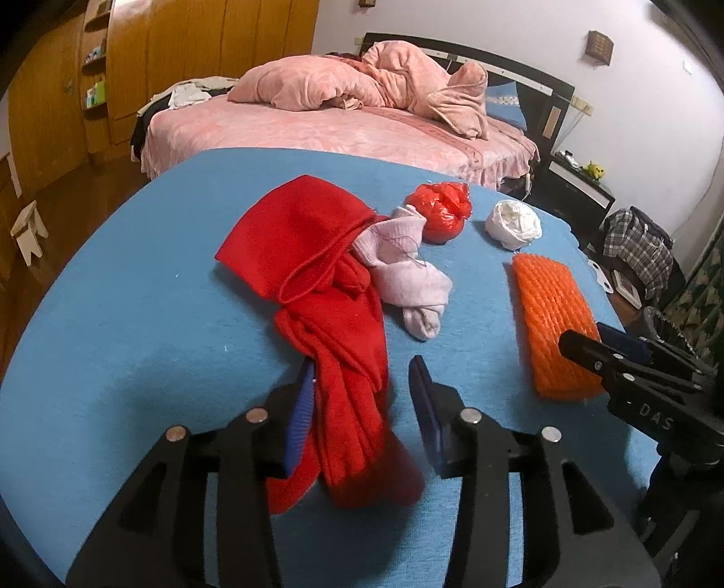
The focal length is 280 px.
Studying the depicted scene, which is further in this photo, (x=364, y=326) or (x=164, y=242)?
(x=164, y=242)

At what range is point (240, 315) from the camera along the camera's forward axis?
0.149m

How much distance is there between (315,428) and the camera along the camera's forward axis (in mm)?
106

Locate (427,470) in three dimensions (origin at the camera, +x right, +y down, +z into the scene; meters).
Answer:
(0.029, 0.079, 0.108)

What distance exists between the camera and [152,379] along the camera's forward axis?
11.1cm

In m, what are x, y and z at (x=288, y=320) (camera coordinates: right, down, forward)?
(-0.035, 0.011, 0.127)

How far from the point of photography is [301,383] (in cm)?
9.8

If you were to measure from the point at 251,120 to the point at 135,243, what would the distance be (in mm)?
599

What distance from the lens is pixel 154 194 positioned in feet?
0.753

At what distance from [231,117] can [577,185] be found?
5.897 feet

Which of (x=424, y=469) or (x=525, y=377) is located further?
(x=525, y=377)

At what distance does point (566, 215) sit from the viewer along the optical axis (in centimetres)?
136.6

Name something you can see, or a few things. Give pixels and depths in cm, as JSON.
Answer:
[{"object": "red cloth", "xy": [326, 289], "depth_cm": 13.7}, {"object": "pale pink sock", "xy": [407, 281], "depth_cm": 15.4}]

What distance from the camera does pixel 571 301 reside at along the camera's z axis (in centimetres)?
17.0

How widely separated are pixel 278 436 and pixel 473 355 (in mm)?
124

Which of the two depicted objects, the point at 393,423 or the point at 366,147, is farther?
the point at 366,147

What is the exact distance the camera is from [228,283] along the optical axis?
16.4 cm

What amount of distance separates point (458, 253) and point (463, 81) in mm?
973
